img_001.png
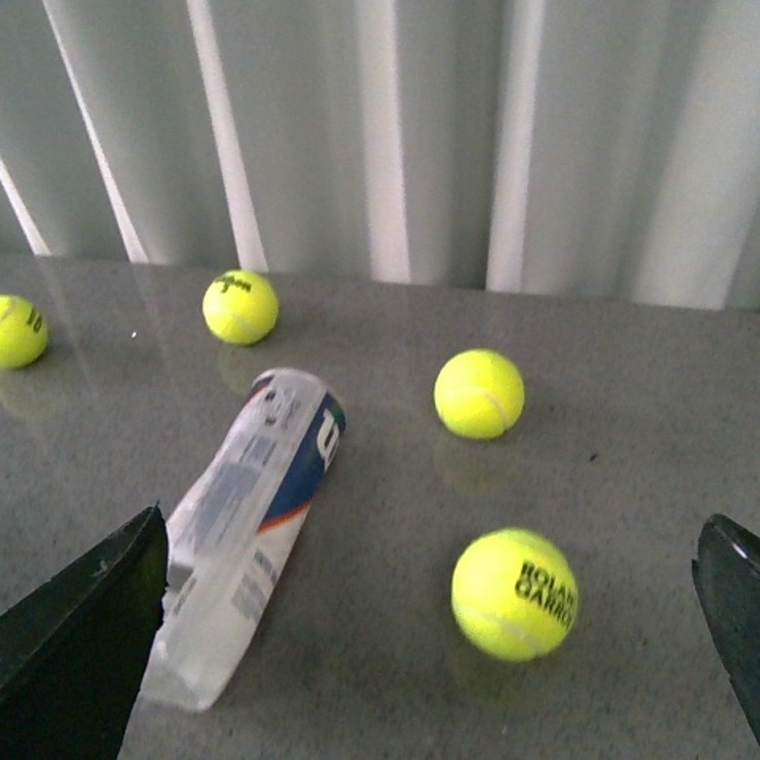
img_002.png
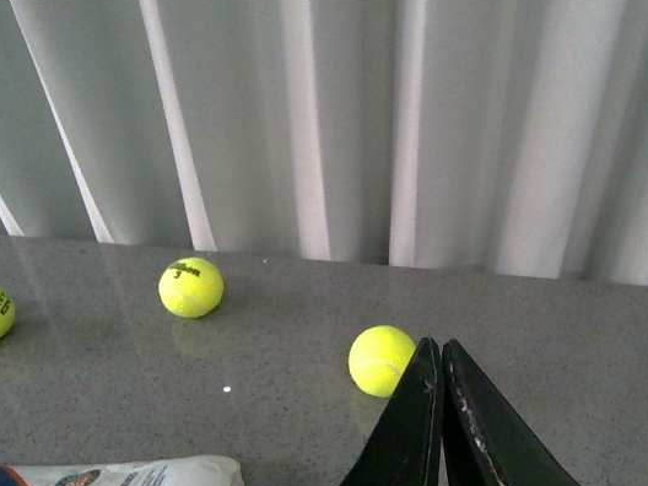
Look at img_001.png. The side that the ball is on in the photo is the right.
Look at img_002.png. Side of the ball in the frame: left.
